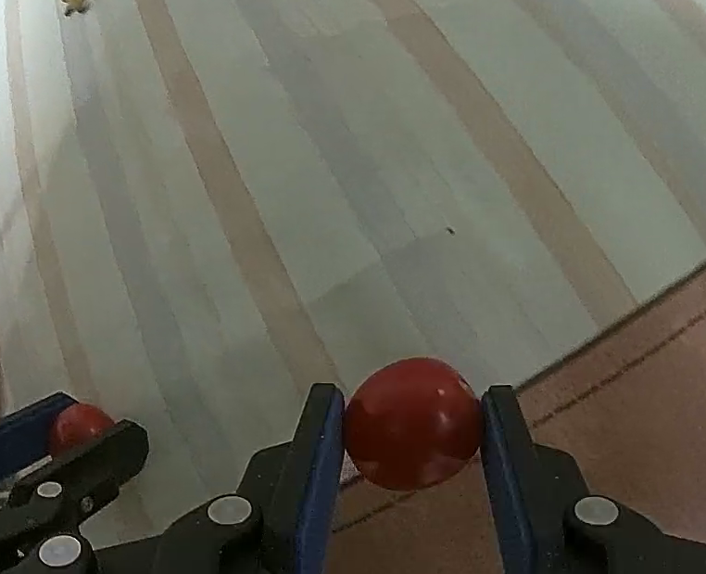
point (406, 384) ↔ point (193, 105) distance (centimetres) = 14.4
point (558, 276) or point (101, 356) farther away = point (101, 356)
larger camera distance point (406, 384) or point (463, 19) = point (463, 19)
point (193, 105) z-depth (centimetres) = 20.3
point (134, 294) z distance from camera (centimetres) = 19.7
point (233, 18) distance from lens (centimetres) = 20.5
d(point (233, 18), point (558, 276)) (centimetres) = 15.6
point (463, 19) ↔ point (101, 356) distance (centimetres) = 17.6
